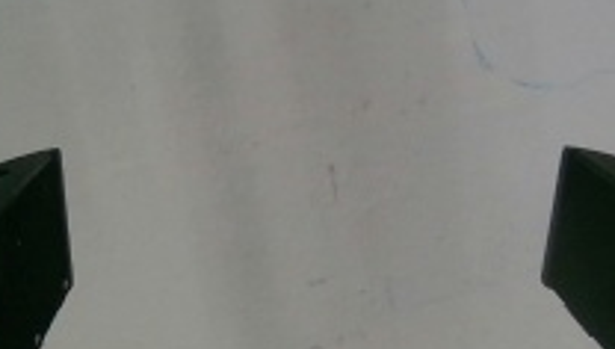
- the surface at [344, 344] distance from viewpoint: 25.7 centimeters
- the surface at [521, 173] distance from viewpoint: 26.0 centimeters
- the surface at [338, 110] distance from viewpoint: 23.9 centimeters
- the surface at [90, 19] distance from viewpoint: 21.3 centimeters
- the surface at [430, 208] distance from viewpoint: 25.4 centimeters
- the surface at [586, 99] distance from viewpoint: 26.1 centimeters
